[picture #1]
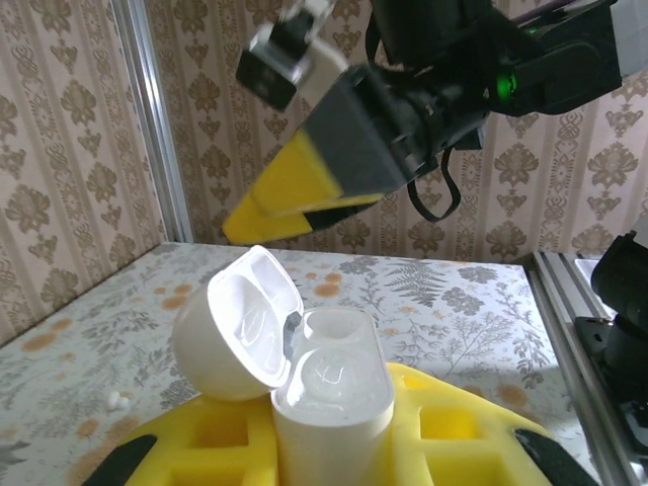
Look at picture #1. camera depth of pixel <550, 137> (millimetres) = 623
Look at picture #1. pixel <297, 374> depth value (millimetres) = 69
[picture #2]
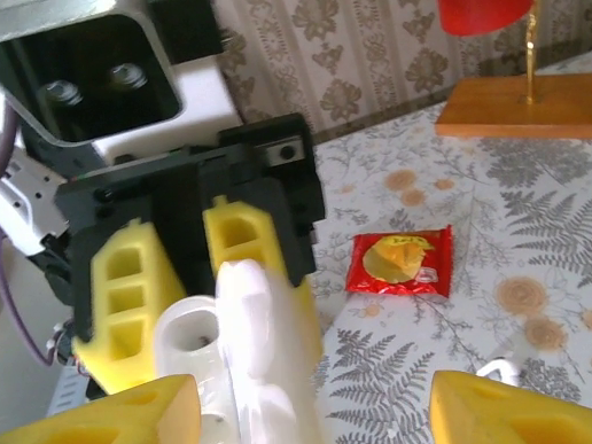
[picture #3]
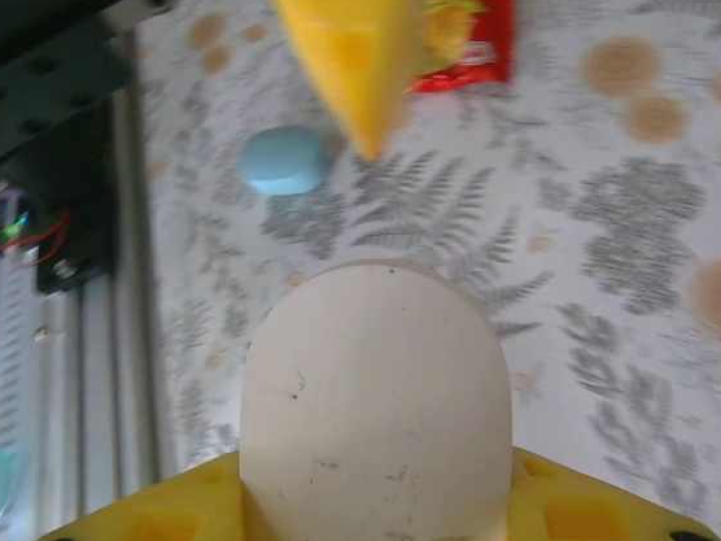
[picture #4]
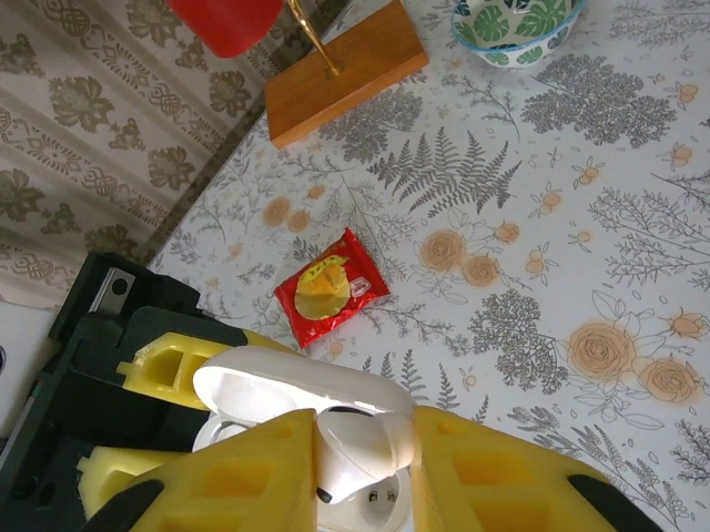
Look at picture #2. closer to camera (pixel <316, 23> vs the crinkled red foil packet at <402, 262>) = crinkled red foil packet at <402, 262>
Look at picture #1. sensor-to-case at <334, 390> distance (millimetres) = 67
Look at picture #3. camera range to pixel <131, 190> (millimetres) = 398
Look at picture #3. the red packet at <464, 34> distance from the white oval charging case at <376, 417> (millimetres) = 302
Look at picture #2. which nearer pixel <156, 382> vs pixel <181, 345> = pixel <156, 382>
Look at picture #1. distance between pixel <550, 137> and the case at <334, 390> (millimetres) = 687
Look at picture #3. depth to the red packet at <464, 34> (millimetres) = 314
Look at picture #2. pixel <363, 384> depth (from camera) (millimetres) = 367
